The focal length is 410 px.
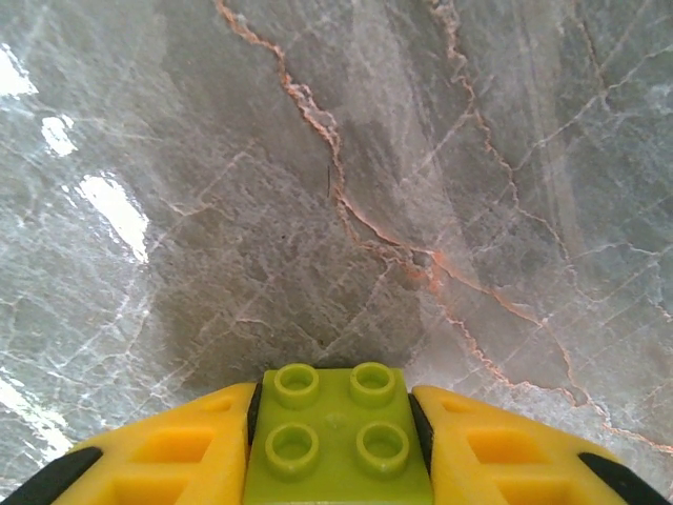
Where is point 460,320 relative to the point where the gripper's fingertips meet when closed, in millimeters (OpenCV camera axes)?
(29, -19, 4)

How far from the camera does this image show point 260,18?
0.07 meters

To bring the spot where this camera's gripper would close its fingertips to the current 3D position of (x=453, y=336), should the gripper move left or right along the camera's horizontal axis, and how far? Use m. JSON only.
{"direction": "right", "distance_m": 0.028}

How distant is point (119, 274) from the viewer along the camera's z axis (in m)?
0.08

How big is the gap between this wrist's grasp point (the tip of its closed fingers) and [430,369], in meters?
0.03

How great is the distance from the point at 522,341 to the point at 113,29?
0.353 feet

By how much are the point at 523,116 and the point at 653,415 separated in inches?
4.28

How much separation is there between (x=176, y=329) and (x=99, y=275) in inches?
0.73

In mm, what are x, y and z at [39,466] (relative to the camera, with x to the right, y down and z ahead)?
(-69, 50, 97)

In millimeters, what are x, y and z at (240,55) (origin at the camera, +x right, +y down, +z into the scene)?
(-15, -32, 67)

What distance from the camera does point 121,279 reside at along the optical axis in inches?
3.16

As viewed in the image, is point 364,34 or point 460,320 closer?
point 364,34

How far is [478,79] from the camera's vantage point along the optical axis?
2.94 inches

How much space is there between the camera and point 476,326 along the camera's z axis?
100mm

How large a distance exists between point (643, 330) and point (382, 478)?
86 mm

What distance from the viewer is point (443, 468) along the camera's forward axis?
0.06m

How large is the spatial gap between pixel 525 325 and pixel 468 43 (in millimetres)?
67

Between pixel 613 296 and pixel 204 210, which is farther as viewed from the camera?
pixel 613 296

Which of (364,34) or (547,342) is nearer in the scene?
(364,34)

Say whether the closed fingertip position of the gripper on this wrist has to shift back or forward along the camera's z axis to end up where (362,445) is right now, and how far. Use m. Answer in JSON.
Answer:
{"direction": "back", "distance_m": 0.022}

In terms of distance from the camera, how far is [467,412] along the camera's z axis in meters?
0.08

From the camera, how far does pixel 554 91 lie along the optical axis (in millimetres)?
78

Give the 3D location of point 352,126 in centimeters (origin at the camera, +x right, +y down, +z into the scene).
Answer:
(0.4, -2.3, 7.5)

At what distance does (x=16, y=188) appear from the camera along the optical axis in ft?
0.23
